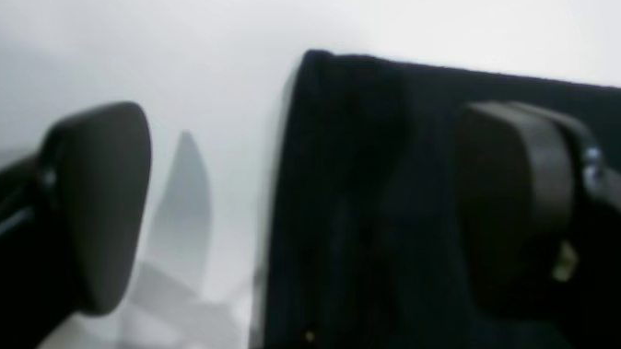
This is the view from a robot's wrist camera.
Query: distance camera pixel column 193, row 9
No need to be exact.
Result: 0.14 m
Query: How far back from the lens is pixel column 385, row 21? No need to be exact.
Result: 0.14 m
Query: Please tell me the depth of pixel column 409, row 160 as seen from the camera. No need to be exact.
Result: 0.14 m
